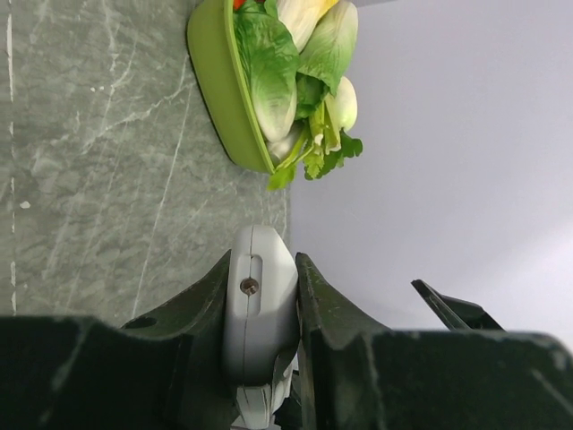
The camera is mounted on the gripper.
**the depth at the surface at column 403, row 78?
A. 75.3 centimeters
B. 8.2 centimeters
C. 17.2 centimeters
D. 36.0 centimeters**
A.

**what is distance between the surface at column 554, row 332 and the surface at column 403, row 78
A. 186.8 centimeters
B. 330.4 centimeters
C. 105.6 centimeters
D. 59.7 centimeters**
D.

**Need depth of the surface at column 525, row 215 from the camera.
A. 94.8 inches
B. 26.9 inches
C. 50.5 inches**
B.

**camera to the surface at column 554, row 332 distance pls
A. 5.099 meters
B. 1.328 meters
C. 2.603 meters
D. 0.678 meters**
D.

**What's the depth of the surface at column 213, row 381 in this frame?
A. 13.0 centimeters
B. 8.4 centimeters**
B.

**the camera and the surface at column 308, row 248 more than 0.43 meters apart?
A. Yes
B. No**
A.

